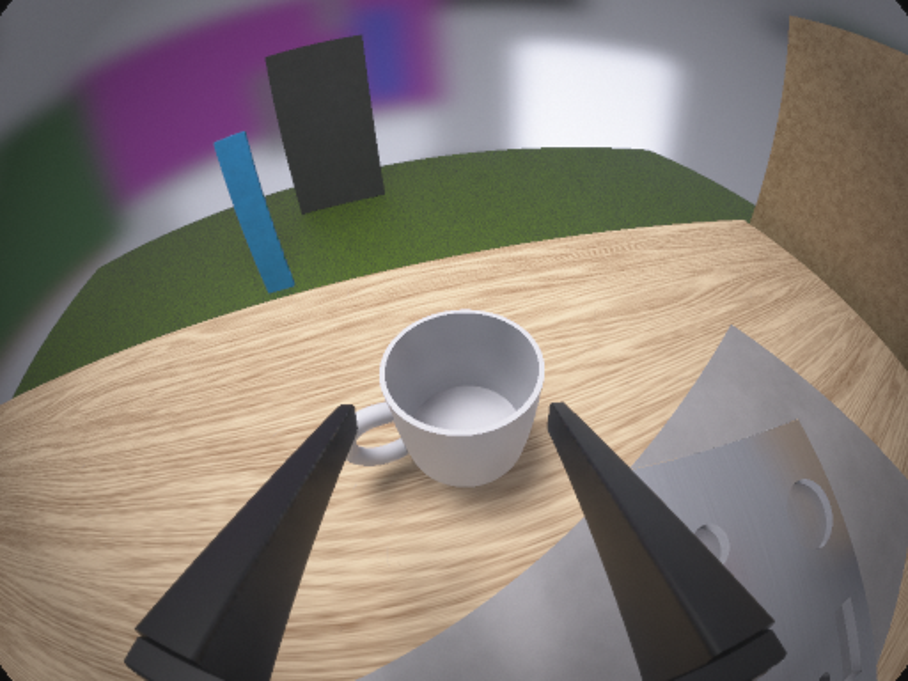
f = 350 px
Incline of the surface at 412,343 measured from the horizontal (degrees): 89
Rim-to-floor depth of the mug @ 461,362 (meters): 0.059
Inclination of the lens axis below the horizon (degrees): 44
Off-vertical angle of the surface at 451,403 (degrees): 90
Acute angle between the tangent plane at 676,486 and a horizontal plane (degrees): 0
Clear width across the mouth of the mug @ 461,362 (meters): 0.071
